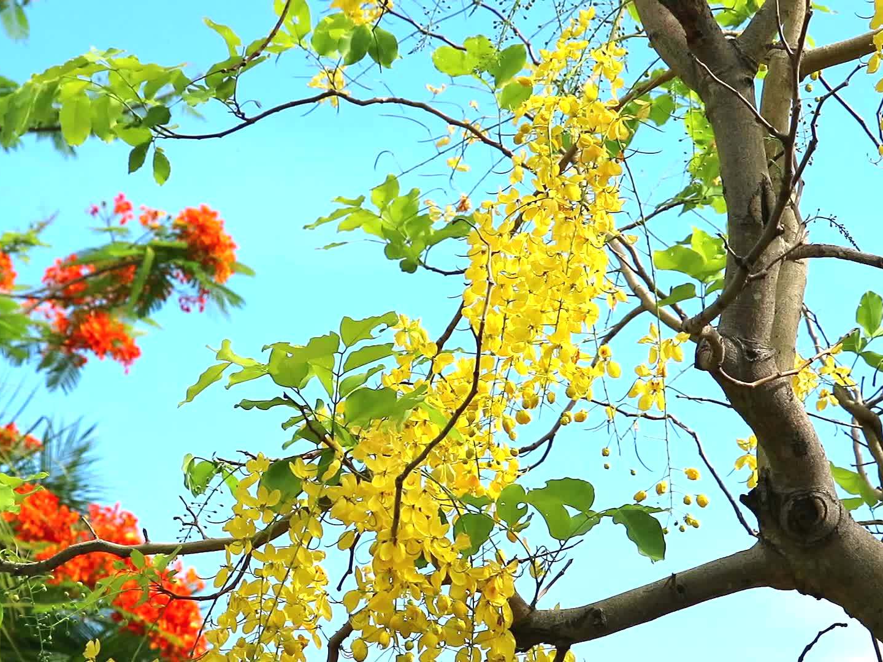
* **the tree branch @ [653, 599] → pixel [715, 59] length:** 0.8 meters
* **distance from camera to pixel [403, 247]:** 2.6 meters
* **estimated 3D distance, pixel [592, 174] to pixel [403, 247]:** 0.5 meters
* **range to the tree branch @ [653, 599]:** 2.3 meters
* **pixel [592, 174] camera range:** 2.2 meters
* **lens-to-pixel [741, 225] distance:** 2.3 meters
